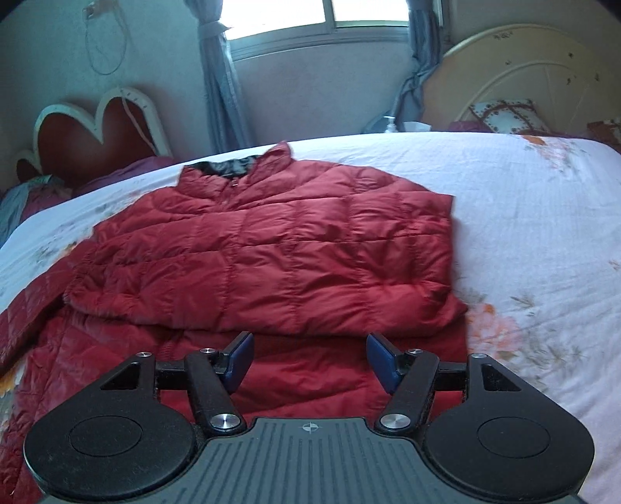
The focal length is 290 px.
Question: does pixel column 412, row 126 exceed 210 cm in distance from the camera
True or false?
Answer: False

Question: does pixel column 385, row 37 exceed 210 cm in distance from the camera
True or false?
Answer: False

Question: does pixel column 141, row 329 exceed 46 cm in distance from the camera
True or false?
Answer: False

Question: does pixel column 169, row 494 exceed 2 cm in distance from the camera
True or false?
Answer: True

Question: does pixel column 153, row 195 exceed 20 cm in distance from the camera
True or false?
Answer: True

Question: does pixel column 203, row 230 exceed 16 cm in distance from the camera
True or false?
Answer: True

